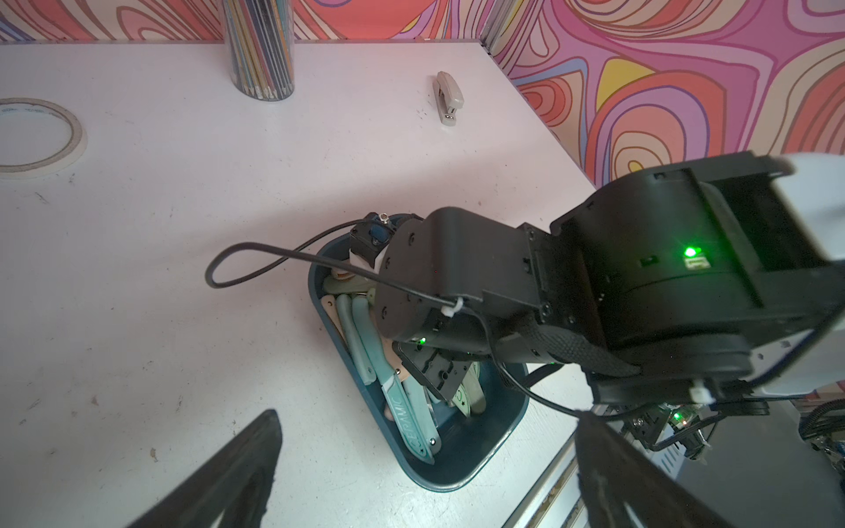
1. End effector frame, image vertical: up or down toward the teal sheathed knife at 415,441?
down
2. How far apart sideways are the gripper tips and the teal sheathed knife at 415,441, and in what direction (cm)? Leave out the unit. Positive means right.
-0.8
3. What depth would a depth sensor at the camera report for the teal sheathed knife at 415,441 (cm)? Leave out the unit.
29.4
